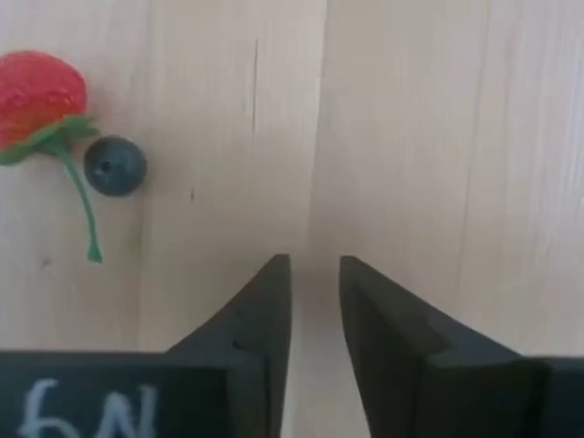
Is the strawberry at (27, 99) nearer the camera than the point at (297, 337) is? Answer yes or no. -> yes
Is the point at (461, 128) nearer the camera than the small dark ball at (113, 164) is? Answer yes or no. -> no
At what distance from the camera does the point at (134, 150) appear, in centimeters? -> Estimated at 10.4 cm.
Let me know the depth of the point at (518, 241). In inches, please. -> The point at (518, 241) sits about 5.1 in away.
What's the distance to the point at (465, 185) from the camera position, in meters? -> That's 0.124 m.
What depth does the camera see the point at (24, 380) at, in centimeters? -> 3.3 cm, roughly.
